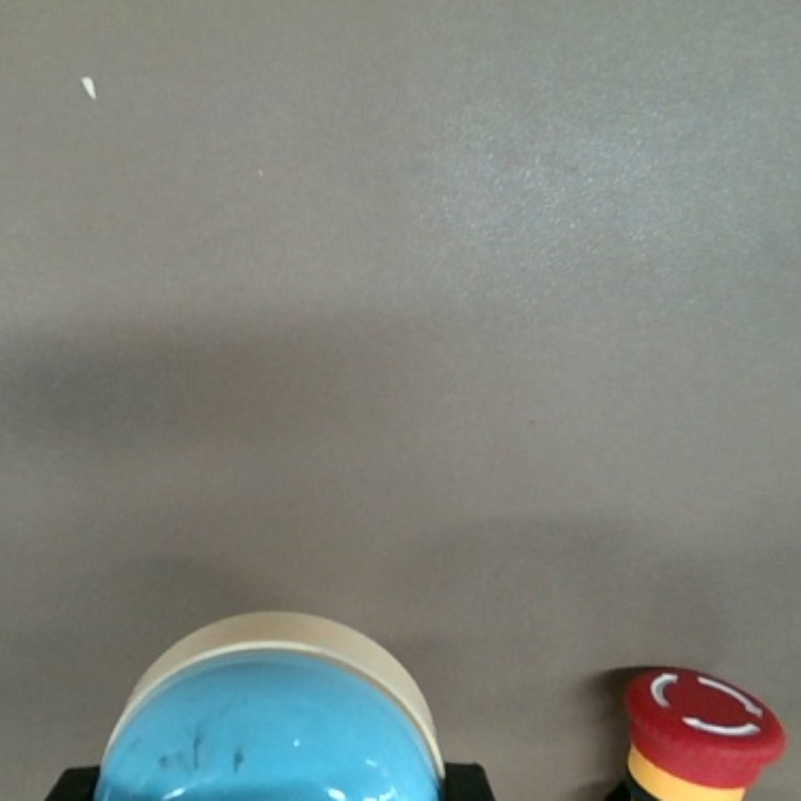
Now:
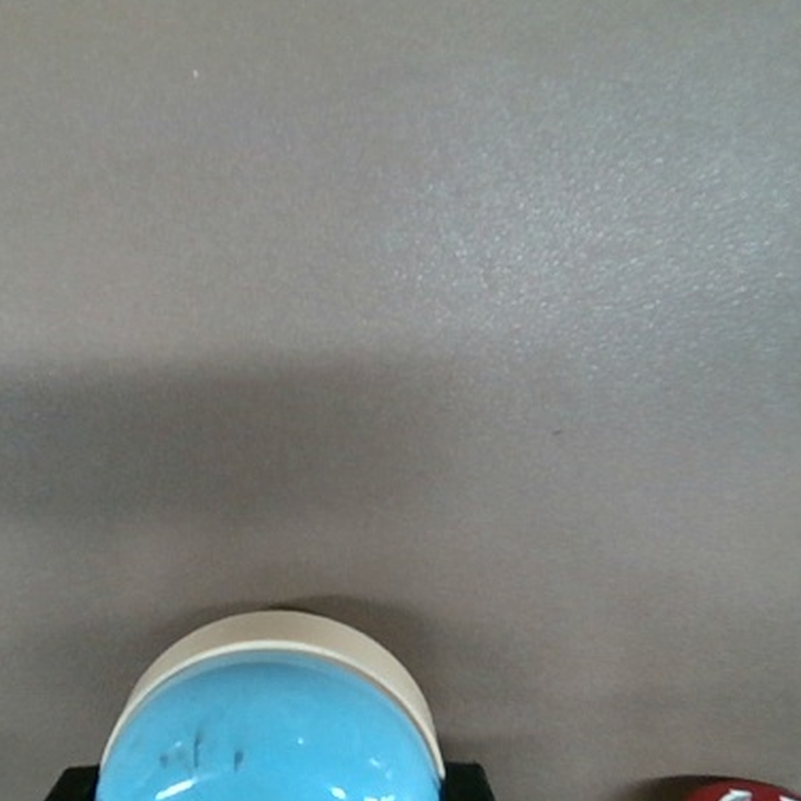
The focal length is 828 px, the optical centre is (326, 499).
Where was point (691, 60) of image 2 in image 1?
[621, 148]
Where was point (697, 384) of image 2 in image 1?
[632, 382]
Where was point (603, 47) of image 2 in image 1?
[557, 140]
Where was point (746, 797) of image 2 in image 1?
[673, 679]
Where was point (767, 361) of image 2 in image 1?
[683, 364]
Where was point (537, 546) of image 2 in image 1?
[518, 503]
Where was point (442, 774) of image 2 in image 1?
on the gripper
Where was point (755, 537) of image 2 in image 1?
[677, 492]
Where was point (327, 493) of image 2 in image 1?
[363, 470]
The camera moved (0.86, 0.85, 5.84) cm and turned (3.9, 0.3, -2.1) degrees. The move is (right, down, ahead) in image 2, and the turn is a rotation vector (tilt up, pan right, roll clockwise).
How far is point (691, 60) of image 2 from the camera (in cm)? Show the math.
In image 1: (621, 148)
Lens distortion: small
Without the rotation = (621, 148) rotated by (-3.9, -0.3, 2.1) degrees = (620, 224)
Shift in y = 224 - 60 = 164 px
Pixels from centre = 224 - 499 = -275 px
Depth = (focal length * move down - pixels from centre * move ahead) / shift = (828 * 0.85 - (-275) * 5.84) / 164 = (703.8 - (-1606)) / 164 = 2309.8 / 164 = 14.1 cm
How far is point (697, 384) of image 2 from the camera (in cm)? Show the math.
In image 1: (632, 382)
Lens distortion: small
Without the rotation = (632, 382) rotated by (-3.9, -0.3, 2.1) degrees = (628, 450)
Shift in x = 628 - 697 = -69 px
Pixels from centre = 628 - 326 = 302 px
Depth = (focal length * move right - pixels from centre * move ahead) / shift = (828 * 0.86 - 302 * 5.84) / (-69) = (712.08 - 1763.68) / (-69) = -1051.6 / (-69) = 15.2 cm
